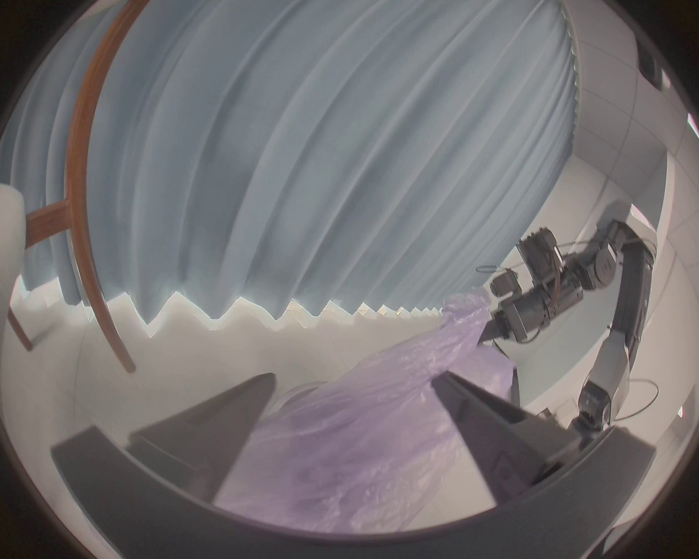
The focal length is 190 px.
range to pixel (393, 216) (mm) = 678
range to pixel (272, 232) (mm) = 487
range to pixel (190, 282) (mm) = 423
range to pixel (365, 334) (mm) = 861
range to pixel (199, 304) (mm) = 452
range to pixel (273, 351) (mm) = 539
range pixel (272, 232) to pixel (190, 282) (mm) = 267
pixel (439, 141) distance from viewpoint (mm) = 432
